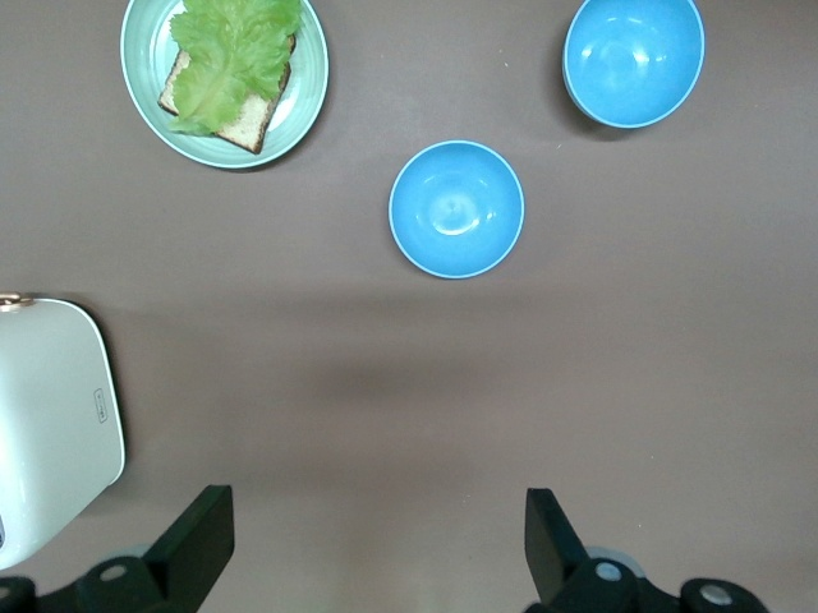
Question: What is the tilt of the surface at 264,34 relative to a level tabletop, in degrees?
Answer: around 10°

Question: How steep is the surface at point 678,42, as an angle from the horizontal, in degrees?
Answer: around 59°

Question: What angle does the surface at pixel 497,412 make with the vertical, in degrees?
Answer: around 90°

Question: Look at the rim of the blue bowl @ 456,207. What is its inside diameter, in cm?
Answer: around 12.0 cm

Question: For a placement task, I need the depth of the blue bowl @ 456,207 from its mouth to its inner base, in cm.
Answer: around 3.9 cm

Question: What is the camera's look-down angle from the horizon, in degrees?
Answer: around 78°

